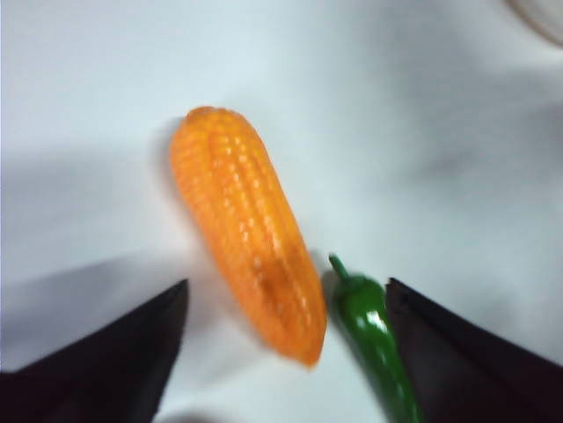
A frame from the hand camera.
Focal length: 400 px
estimated depth of the cucumber at <373, 339> (centimeters): 20.8
depth excess of the corn at <245, 264> over pixel <429, 380> (centimeters): 8.6
depth of pixel <151, 253> (centimeters): 21.0
further back: pixel <5, 362> or pixel <336, 283>: pixel <336, 283>
farther item, pixel <416, 226> vs pixel <319, 315>: pixel <416, 226>
Euclidean distance the cucumber at <373, 339> to the corn at <245, 264> (centimeters): 7.9
camera range to pixel <340, 163> (centimeters): 26.8
pixel <5, 362> distance from pixel <319, 315> (centimeters): 14.1
